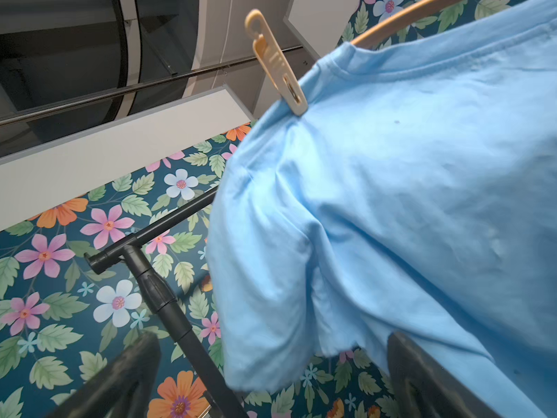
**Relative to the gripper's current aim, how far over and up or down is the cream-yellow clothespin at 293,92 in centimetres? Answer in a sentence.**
I'd say 1.4 cm to the right and 8.3 cm up.

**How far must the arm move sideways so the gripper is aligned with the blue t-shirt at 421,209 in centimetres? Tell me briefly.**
9.4 cm to the right, more or less.

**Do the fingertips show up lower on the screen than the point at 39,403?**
No.

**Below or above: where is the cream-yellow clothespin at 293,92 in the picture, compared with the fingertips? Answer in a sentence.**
In the picture, the cream-yellow clothespin at 293,92 is above the fingertips.

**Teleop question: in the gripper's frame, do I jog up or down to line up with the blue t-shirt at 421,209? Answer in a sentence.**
For pointing at the blue t-shirt at 421,209, the required vertical shift in the gripper's own frame is up.

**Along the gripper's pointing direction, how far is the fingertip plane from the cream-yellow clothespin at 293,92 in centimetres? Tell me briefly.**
Around 15.4 cm forward.

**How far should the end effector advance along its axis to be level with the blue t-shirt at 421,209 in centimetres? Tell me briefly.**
7.3 cm more.

